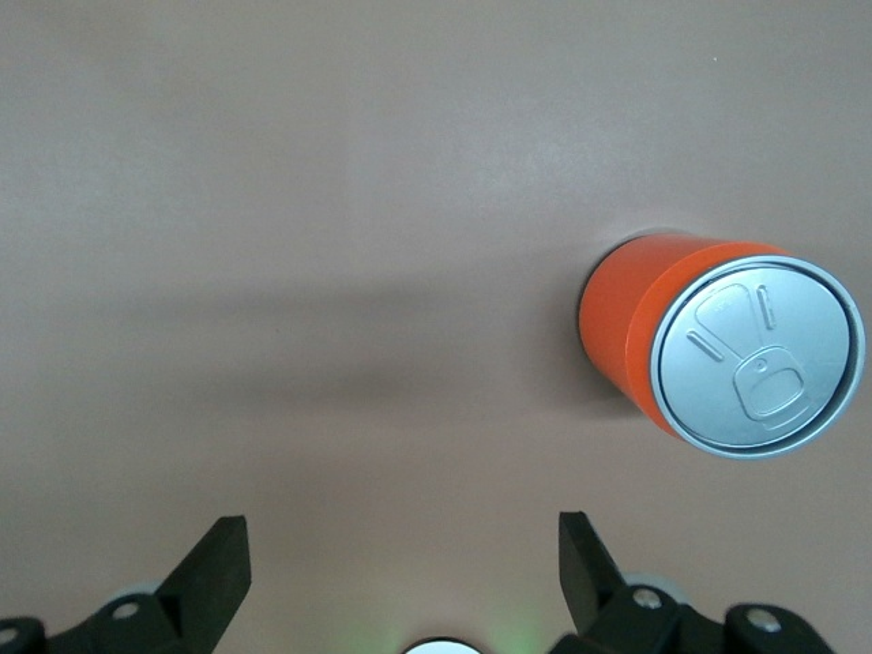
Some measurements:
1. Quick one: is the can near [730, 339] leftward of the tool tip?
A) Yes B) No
B
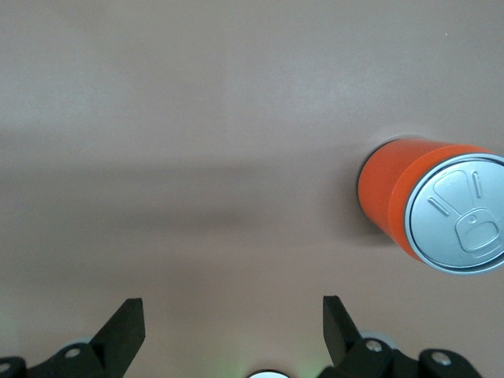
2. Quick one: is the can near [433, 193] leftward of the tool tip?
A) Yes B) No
B
